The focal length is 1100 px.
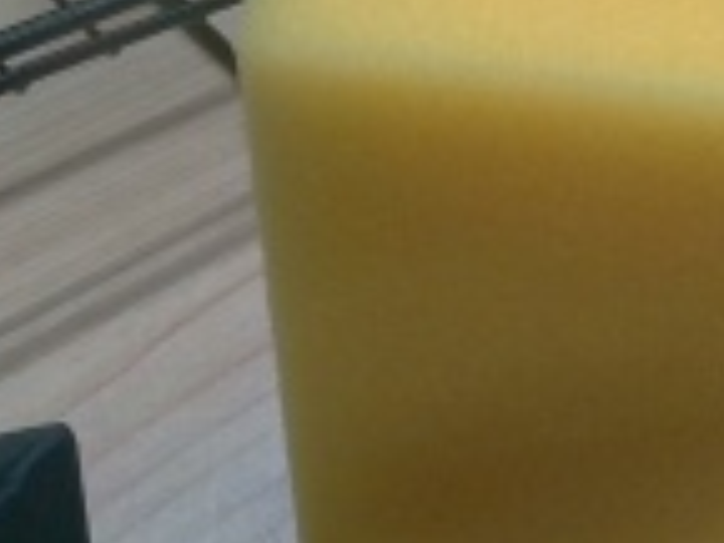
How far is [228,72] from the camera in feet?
0.825

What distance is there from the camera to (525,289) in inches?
3.94

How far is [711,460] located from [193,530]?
3.64 inches

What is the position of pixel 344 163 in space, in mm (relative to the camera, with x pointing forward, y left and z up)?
(91, 1, 8)

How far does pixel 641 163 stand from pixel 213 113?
0.545ft

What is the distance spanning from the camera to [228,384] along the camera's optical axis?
0.647ft

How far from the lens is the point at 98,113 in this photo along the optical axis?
0.243m

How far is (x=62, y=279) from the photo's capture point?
0.213m

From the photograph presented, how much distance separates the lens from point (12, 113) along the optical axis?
242mm

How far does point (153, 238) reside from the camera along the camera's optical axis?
0.721 ft

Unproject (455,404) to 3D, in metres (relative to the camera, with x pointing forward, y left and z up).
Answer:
(0.115, -0.010, -0.014)

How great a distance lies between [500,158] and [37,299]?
0.140 meters

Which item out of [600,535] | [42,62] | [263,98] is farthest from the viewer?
[42,62]

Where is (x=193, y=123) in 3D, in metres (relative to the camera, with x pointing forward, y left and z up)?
(0.241, 0.034, 0.030)

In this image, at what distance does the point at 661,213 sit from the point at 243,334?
0.406 ft

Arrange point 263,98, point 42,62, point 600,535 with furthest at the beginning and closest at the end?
1. point 42,62
2. point 600,535
3. point 263,98

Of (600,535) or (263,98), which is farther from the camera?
(600,535)

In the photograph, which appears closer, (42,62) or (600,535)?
(600,535)

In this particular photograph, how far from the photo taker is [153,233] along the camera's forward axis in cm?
22.0

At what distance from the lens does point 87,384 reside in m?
0.197

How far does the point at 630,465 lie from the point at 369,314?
38 mm

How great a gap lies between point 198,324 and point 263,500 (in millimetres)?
39
